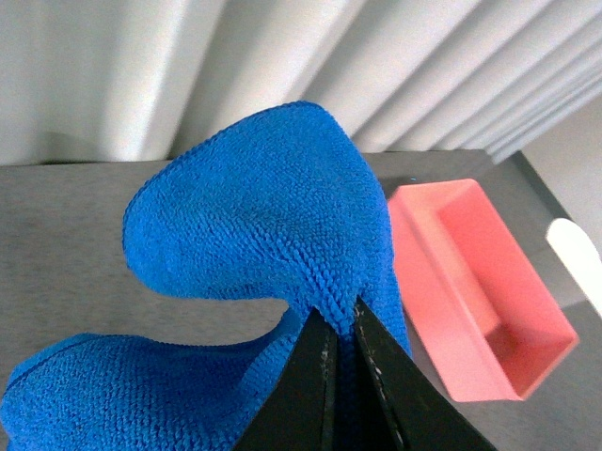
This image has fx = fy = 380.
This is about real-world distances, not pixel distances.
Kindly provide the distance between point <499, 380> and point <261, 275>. 0.488 m
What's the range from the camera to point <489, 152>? 1.042 m
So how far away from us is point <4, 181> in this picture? 0.389 m
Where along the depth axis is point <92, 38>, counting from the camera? 0.353 m
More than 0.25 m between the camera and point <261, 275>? no
